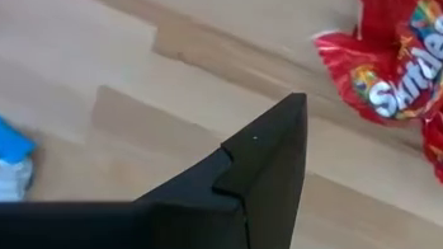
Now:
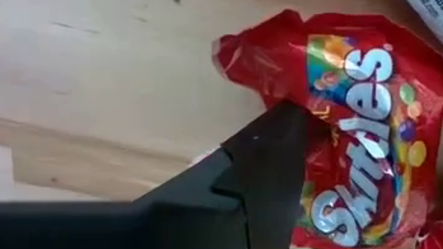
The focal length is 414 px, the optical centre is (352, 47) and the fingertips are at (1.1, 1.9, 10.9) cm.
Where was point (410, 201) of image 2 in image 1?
[434, 104]
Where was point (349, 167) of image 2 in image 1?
[404, 74]
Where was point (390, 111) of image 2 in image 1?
out of view
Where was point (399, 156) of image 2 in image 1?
[440, 82]
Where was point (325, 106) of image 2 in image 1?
[410, 36]
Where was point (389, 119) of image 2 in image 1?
out of view
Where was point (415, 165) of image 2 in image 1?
out of view
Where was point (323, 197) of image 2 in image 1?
[379, 85]
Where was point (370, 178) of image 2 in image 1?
[416, 85]
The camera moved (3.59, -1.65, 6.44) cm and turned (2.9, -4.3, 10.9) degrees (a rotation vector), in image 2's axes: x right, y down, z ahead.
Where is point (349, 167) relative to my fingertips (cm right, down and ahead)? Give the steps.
In image 1: (404, 74)
Lens distortion: small
With the camera's turn undone = (404, 74) rotated by (-2.9, 4.3, -10.9) degrees = (442, 82)
Disparity in x = 442 - 349 = 93 px
Pixels from centre = 442 - 352 = 90 px
Depth = (focal length * move right - pixels from centre * move ahead) / disparity = (414 * 3.59 - 90 * 6.44) / 93 = (1486.26 - 579.6) / 93 = 906.66 / 93 = 9.7 cm
Right of the camera = (x - centre x) * depth / focal length = (349 - 352) * 9.7 / 414 = -0.1 cm
Down from the camera = (y - centre y) * depth / focal length = (167 - 47) * 9.7 / 414 = 2.8 cm
From the fingertips = (right, down, depth) - fingertips = (-0.1, 2.8, 9.7) - (1.1, 1.9, 10.9) = (-1.2, 0.9, -1.2) cm
Is that point where the fingertips would close? yes
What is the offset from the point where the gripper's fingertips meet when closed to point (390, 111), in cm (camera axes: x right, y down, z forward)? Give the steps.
In image 1: out of view, so can't triangulate
Estimated depth ~ 9.5 cm
Right of the camera = (x - centre x) * depth / focal length = (390 - 352) * 9.5 / 414 = 0.9 cm
Down from the camera = (y - centre y) * depth / focal length = (111 - 47) * 9.5 / 414 = 1.5 cm
From the fingertips = (right, down, depth) - fingertips = (0.9, 1.5, 9.5) - (1.1, 1.9, 10.9) = (-0.2, -0.4, -1.4) cm
Is that point where the fingertips would close? yes
